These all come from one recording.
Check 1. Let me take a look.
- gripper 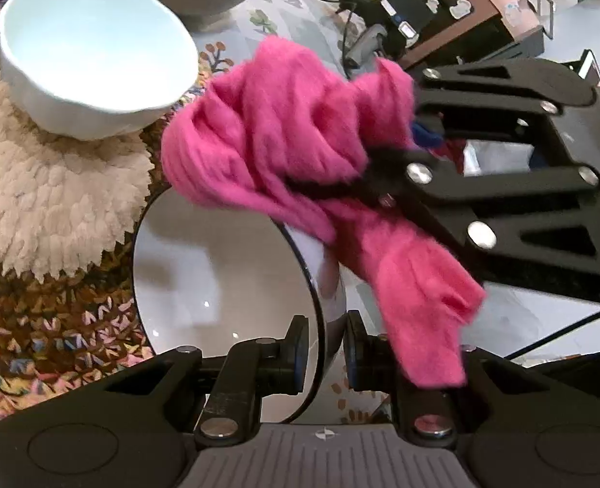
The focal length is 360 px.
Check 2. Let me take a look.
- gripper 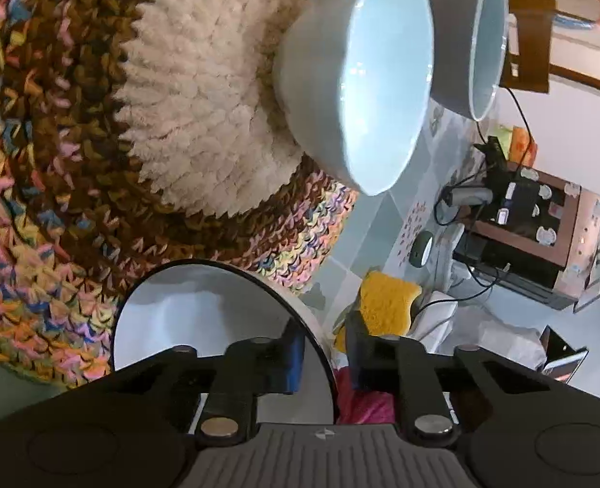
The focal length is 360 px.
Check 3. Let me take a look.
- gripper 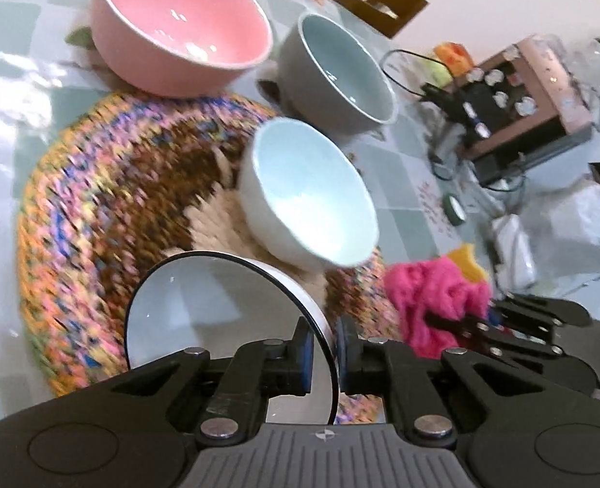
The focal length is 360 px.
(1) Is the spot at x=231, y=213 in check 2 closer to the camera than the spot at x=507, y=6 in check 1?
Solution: yep
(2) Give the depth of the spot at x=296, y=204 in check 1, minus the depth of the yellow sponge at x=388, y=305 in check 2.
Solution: -28.0 cm
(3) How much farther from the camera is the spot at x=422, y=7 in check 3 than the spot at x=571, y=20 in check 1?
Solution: 32.4 cm
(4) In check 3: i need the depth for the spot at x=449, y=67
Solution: roughly 93.9 cm
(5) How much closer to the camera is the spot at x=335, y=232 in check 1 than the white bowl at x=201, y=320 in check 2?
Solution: 5.1 cm
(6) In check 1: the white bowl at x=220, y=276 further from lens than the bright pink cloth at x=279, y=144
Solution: yep
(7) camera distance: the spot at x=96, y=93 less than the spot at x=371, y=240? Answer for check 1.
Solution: nope
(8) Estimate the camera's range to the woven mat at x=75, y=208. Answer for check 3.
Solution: roughly 19.2 cm
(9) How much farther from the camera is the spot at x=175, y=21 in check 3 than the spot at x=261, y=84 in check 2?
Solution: 10.4 cm
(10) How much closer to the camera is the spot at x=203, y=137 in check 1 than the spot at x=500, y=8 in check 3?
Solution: 77.1 cm
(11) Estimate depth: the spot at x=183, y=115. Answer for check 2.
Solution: roughly 14.4 cm
